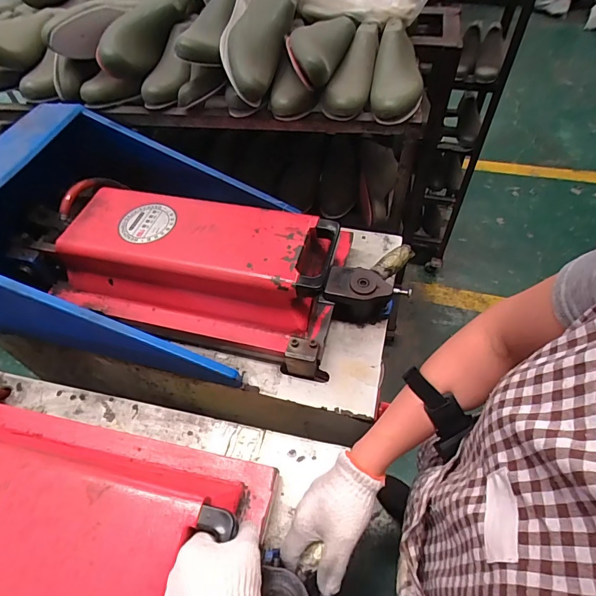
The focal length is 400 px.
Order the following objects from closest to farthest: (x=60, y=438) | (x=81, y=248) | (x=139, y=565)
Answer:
(x=139, y=565) < (x=60, y=438) < (x=81, y=248)

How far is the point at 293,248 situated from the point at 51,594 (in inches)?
19.58

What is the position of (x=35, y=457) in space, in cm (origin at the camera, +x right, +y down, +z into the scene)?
(-30.6, 18.6, 46.8)

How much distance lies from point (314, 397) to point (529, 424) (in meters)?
0.39

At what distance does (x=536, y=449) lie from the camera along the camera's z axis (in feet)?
0.84

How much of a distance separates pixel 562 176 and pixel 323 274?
7.717 feet

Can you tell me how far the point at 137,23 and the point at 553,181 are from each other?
2.33m

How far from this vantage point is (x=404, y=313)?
5.620 feet

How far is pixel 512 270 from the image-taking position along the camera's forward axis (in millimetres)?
1906

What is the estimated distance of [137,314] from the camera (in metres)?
0.69

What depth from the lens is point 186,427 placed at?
24.01 inches

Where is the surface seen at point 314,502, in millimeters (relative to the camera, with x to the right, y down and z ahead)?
(18, 233, 456)

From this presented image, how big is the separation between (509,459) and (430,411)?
16.3 cm

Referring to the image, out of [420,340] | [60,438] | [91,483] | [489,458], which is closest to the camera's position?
[489,458]

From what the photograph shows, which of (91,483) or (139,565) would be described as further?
(91,483)

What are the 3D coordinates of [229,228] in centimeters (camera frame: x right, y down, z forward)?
(-11.6, -11.8, 67.8)

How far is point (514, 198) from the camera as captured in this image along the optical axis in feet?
7.09

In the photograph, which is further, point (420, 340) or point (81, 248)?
point (420, 340)

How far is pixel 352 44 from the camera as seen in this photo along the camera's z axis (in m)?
0.77

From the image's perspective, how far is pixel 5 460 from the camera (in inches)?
18.26

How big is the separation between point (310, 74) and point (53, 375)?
0.78m

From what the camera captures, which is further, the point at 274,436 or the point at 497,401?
the point at 274,436

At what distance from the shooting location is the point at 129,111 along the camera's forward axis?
80.0 cm
